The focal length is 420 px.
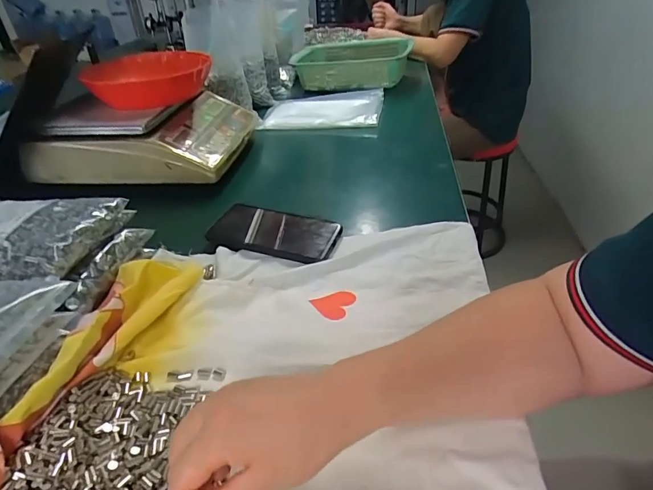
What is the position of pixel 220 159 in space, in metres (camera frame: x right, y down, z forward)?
(-0.169, -0.135, 0.667)

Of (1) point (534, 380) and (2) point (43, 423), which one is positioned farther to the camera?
(2) point (43, 423)

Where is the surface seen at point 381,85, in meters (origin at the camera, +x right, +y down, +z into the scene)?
(0.129, -0.372, 0.982)

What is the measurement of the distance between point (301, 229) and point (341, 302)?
0.439 feet

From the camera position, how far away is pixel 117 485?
0.931 feet

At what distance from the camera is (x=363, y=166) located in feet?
3.090

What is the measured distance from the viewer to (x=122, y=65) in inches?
30.03

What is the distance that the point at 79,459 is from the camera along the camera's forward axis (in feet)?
0.989

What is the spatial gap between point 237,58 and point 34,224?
25.90 inches

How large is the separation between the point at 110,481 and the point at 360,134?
0.708 m

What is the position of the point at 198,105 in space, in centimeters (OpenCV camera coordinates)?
(-23.4, -25.5, 76.5)

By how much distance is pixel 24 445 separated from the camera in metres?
0.310

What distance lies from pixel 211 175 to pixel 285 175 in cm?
38.2

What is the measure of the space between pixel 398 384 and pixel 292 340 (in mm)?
149

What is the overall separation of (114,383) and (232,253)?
196mm

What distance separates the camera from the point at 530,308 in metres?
0.307

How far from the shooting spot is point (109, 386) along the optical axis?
362 mm

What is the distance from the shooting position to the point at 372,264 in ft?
1.579

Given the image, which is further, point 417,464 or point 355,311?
point 355,311

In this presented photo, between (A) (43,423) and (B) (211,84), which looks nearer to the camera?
(A) (43,423)

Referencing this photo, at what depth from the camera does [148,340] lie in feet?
1.332

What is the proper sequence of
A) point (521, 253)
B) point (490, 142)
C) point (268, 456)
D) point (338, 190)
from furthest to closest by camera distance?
point (521, 253) > point (490, 142) > point (338, 190) > point (268, 456)

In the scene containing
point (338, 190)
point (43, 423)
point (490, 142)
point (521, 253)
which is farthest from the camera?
point (521, 253)
